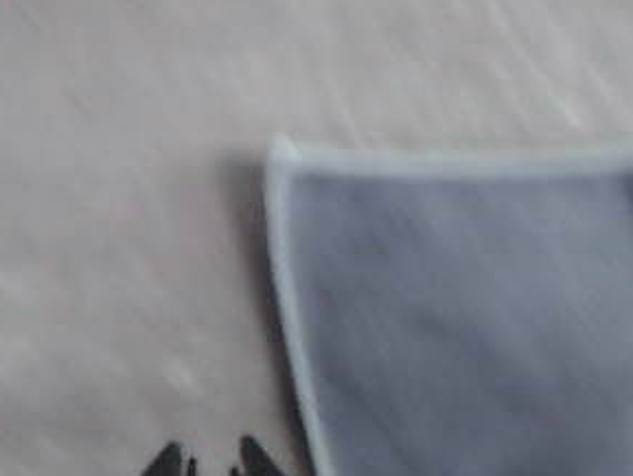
From the camera, how far is the cloth at (550, 391) in cm?
41.9 cm
From this vantage point, how far off is the point at (612, 115) in cm?
54.9 cm
How far back from the lens is the point at (121, 426) in cm?
31.8 cm
